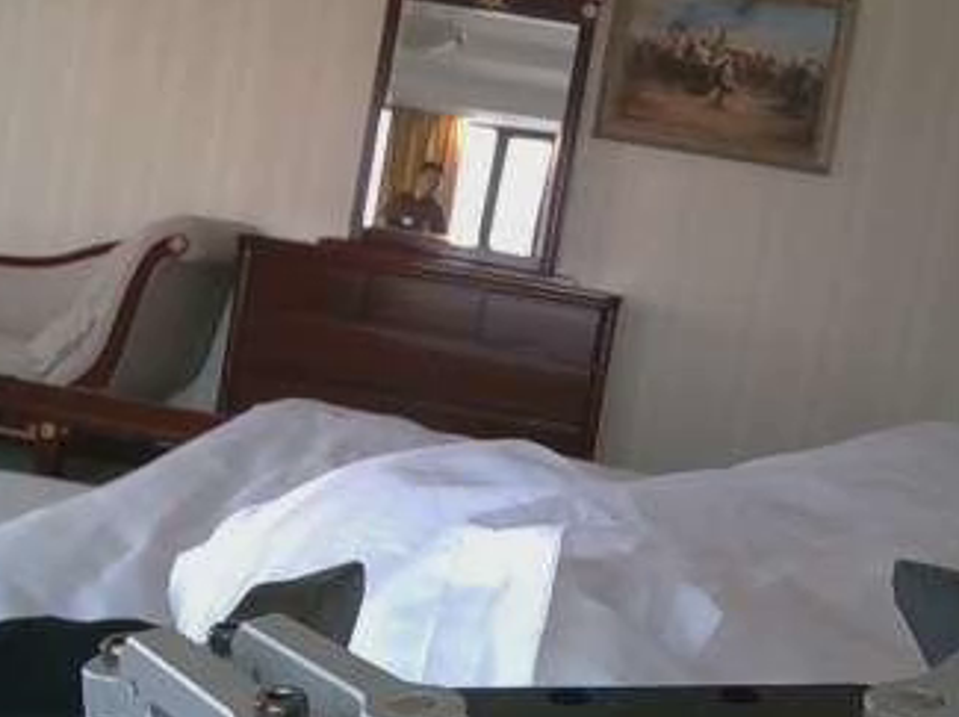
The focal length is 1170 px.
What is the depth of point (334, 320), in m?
3.47
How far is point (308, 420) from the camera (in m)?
1.86
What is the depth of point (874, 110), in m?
3.86
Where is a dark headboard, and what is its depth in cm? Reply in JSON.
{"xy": [449, 346], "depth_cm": 346.3}
